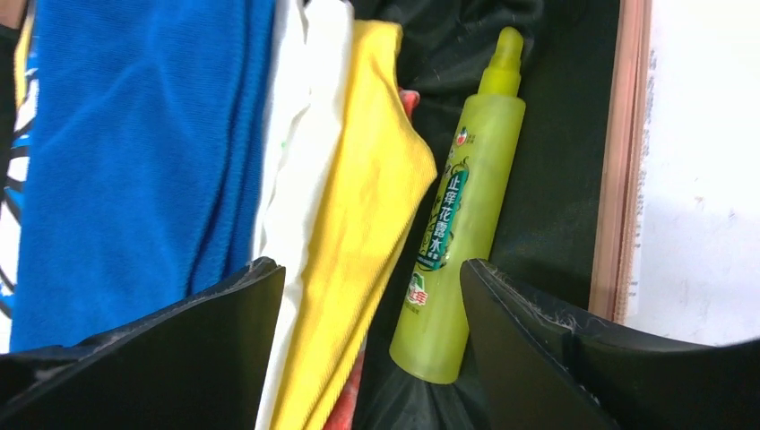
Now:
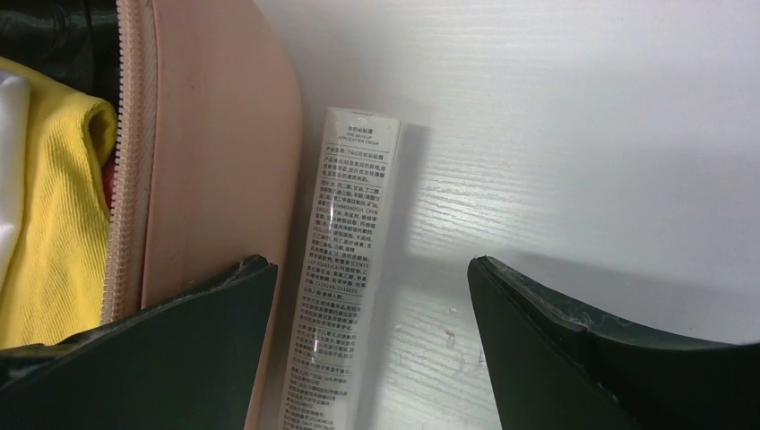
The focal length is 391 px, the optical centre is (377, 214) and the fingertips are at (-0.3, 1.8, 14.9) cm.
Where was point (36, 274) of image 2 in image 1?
[353, 170]
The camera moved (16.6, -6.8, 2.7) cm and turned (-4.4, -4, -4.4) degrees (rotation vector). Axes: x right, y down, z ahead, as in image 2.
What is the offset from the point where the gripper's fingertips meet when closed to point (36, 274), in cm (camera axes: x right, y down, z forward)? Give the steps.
Match in image 1: (353, 170)
Lens distortion: small
With the camera's turn undone = (353, 170) rotated by (4.4, 4, 4.4) degrees = (385, 139)
Shift in x = 385 - 36 = 349 px
Pixels from centre = 385 - 377 = 8 px
Depth = (focal length * move right - pixels from centre * move ahead) / shift = (391 * 16.6 - 8 * 2.7) / 349 = (6490.6 - 21.6) / 349 = 6469 / 349 = 18.5 cm
Right of the camera: about -16.4 cm
Down from the camera: about 2.9 cm
Offset = (right, down, depth) - fingertips = (-16.4, 2.9, 18.5) - (-0.3, 1.8, 14.9) = (-16.1, 1.1, 3.6) cm
Between the fingers? no
